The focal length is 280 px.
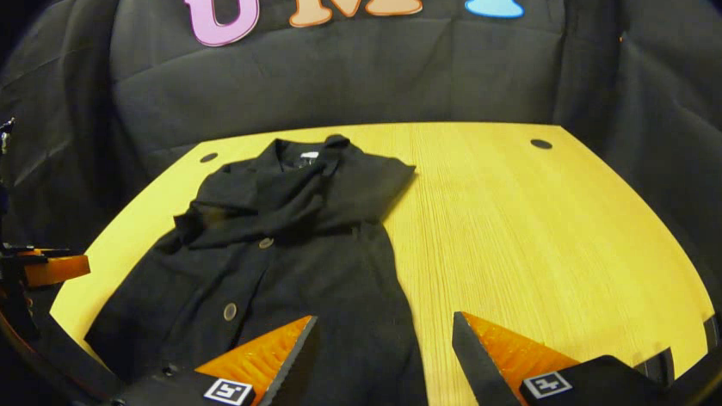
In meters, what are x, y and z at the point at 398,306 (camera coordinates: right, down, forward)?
(0.034, 0.107, 0.243)

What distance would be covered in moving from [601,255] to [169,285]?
547 mm

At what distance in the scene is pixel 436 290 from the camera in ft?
0.848

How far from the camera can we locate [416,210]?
37.9 centimetres

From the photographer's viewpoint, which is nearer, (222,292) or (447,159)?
(222,292)

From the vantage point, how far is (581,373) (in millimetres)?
55

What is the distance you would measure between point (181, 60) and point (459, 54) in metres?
0.862

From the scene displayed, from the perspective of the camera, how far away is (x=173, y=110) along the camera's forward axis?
79.6 centimetres

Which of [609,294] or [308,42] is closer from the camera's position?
[609,294]

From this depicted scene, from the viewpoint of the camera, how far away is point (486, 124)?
2.271 feet

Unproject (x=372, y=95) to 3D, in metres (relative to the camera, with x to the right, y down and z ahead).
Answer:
(0.029, -0.353, 0.762)

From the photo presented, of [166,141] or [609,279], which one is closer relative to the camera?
[609,279]

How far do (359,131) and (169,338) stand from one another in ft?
2.126

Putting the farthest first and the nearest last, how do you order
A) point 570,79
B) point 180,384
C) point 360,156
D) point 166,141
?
point 166,141
point 570,79
point 360,156
point 180,384

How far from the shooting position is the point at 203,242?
1.112 feet

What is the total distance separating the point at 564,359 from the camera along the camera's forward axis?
0.239 feet

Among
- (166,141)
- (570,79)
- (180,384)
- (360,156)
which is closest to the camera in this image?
(180,384)

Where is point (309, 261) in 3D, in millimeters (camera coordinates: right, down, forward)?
(-57, 71, 302)

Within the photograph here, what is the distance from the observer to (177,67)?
27.33 inches

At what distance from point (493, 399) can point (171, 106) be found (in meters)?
1.124

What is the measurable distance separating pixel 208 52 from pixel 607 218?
109.5cm

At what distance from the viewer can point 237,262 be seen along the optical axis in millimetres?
304

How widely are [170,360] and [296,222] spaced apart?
23.4cm
